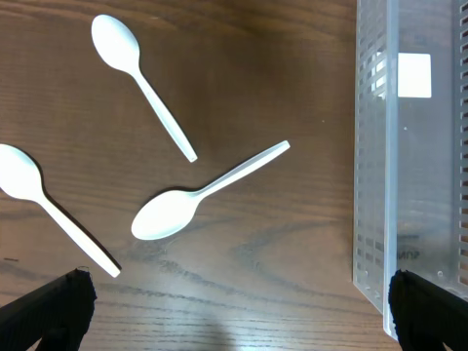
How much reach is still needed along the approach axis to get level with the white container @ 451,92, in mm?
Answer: Looks like 258 mm.
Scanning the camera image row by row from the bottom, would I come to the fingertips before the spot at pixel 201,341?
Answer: No.
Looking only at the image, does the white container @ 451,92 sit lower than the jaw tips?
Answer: No.
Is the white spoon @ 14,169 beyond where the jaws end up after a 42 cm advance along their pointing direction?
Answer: No.
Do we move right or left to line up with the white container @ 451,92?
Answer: From what I can see, right.
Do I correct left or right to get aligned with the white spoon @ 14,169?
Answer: I'm going with left.
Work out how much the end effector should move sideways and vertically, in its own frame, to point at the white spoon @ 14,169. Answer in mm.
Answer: Move 211 mm to the left and 52 mm down.
